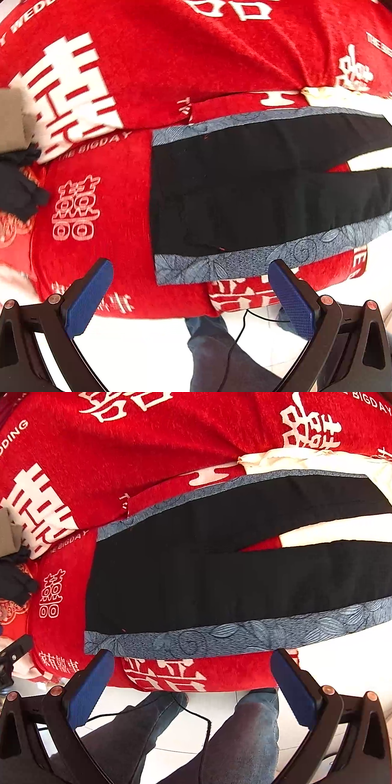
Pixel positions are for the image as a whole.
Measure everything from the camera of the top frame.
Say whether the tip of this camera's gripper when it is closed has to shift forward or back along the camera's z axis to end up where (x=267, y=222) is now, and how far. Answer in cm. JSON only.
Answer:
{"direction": "forward", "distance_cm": 18.6}

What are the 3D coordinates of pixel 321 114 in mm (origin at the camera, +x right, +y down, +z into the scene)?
(331, -218, 375)

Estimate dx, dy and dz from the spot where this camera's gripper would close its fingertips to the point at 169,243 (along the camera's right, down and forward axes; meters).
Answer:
(-0.046, 0.050, 0.219)

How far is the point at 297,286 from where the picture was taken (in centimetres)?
7.8

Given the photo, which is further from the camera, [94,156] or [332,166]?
[94,156]

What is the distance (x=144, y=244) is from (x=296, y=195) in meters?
0.323

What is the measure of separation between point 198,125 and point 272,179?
0.228m

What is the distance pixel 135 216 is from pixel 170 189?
98 millimetres

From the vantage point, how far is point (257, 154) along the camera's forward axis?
0.371 metres

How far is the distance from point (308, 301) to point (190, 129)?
44.2 cm

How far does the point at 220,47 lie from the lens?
1.097 feet

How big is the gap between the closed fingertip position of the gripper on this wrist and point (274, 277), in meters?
0.062

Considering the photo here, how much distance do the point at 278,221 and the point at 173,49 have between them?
0.456m

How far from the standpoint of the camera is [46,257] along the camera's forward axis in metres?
0.390

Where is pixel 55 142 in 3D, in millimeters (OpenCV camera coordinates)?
(-463, -183, 469)

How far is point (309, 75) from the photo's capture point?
1.266 feet

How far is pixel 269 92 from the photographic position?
450mm

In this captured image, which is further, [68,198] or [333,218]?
[68,198]

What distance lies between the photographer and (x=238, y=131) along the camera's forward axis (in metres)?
0.407

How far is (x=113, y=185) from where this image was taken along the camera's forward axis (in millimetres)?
424

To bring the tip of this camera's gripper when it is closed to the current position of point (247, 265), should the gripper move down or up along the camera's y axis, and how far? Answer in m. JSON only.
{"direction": "down", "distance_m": 0.084}

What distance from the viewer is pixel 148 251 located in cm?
36.6

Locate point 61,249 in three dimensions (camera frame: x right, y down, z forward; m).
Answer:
(-0.365, 0.142, 0.390)

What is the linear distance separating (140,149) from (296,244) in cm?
42.1
